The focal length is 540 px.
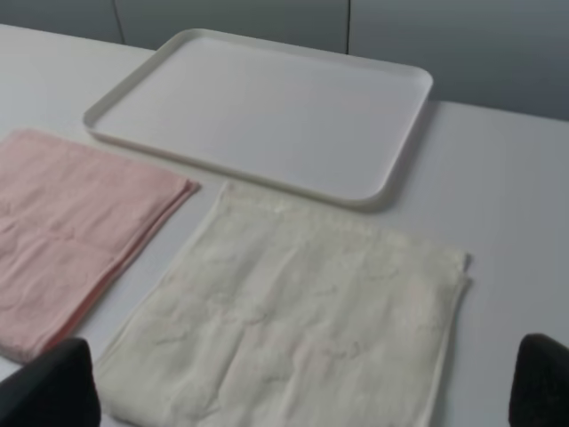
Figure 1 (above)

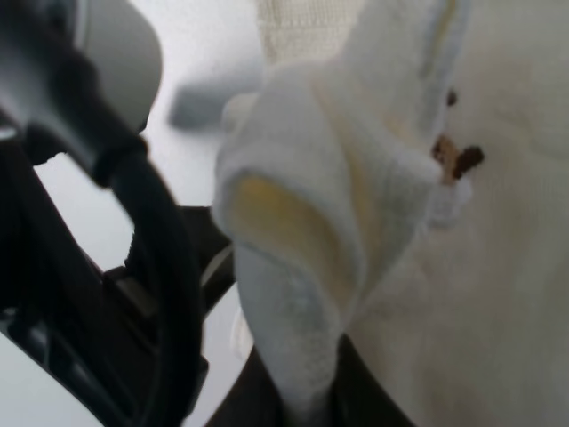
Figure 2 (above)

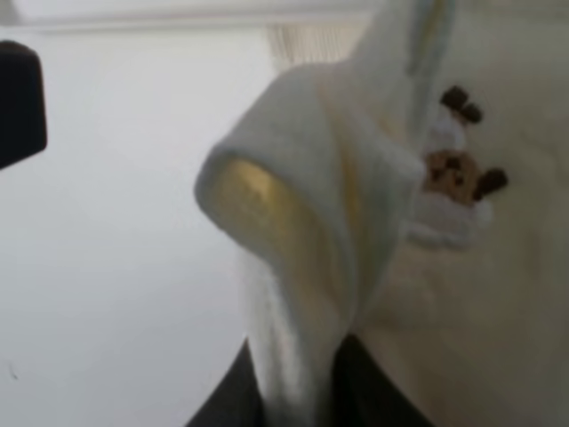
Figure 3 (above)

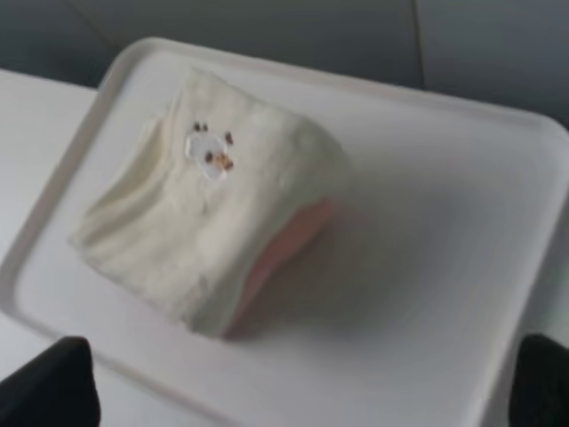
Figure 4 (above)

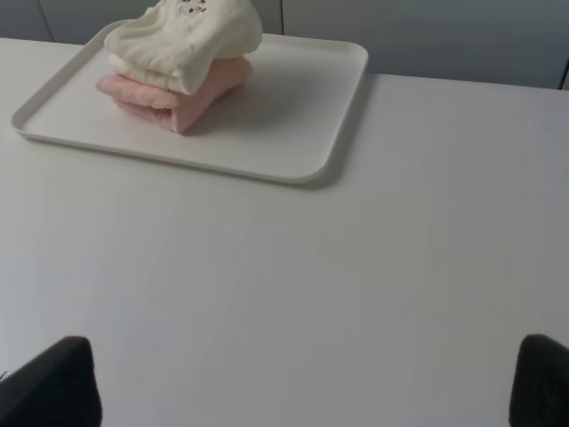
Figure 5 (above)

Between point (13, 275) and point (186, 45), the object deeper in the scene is point (186, 45).
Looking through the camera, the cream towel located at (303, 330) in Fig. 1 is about 43.9 cm away.
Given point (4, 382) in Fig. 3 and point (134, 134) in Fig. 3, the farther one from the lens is point (4, 382) in Fig. 3.
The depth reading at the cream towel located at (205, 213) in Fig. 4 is 30.7 cm.
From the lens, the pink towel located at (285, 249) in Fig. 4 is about 35.1 cm away.
